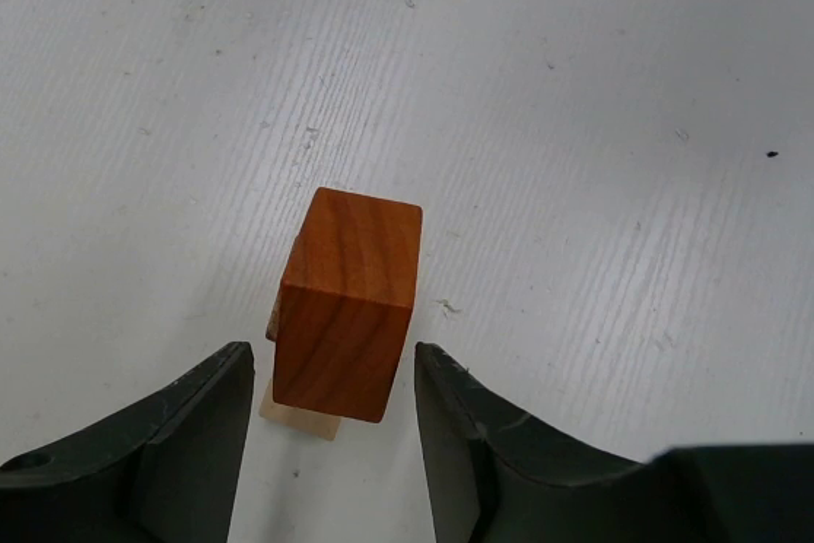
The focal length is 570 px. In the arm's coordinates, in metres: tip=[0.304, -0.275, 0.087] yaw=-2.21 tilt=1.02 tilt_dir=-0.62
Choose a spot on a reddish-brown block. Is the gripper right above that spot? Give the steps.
Reddish-brown block: at (345, 301)
Spot straight below the gripper: (328, 356)
Offset right in the picture ≈ 0.006 m
Offset up in the picture ≈ 0.011 m
Picture right, in the arm's axes = (cos(yaw), sin(yaw)) = (cos(-2.21), sin(-2.21)) = (-0.597, -0.803)
Picture up, in the arm's axes = (-sin(yaw), cos(yaw)) = (0.803, -0.597)
Move = offset right × picture right + offset up × picture up = 0.006 × (-0.597, -0.803) + 0.011 × (0.803, -0.597) = (0.005, -0.011) m
Goal = tip + move = (0.304, -0.275) + (0.005, -0.011) = (0.309, -0.286) m
Distance to move = √(0.005² + (-0.011)²) = 0.012 m
Lined up (within 0.02 m)? 0.012 < 0.02, so yes
